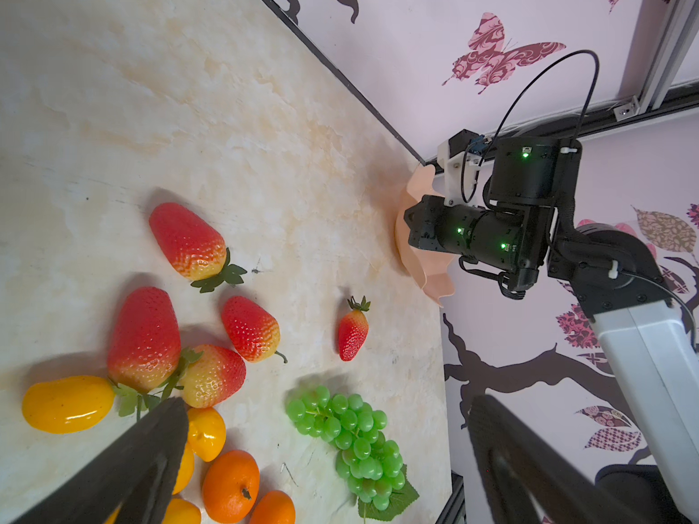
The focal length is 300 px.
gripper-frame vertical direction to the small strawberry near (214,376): down
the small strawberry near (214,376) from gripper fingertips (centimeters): 14.4
